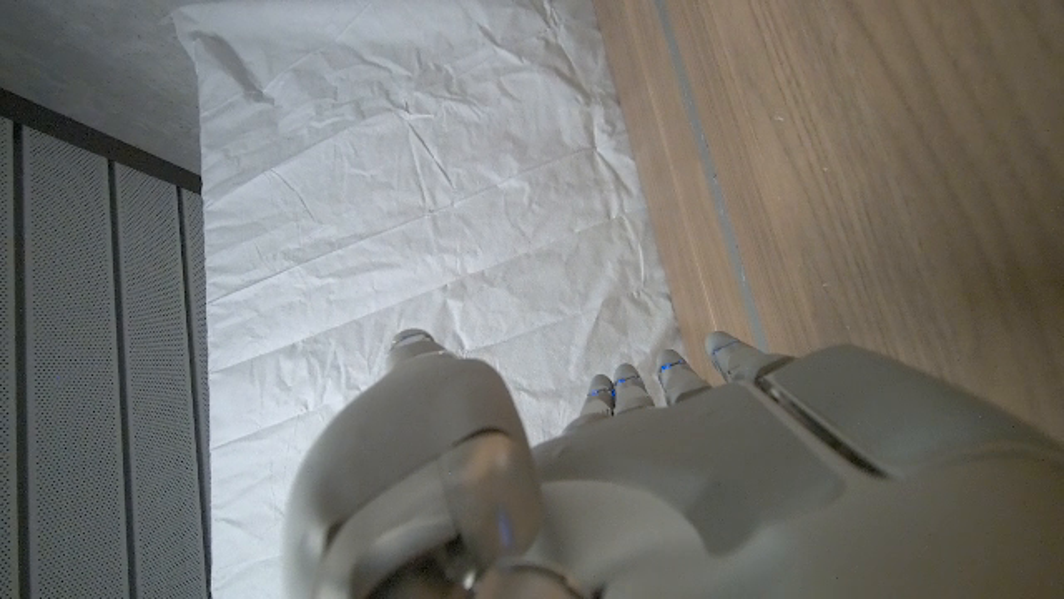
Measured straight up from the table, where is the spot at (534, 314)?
Its height is 20.3 centimetres.
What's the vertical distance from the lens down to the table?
It's 11.4 centimetres up.
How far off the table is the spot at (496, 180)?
Its height is 22.0 centimetres.
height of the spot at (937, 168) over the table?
It's 0.0 centimetres up.
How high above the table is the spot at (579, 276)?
Its height is 12.2 centimetres.
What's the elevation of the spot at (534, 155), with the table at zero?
It's 15.1 centimetres up.
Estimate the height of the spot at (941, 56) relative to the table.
It's 0.0 centimetres up.
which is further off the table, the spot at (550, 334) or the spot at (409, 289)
It's the spot at (409, 289).
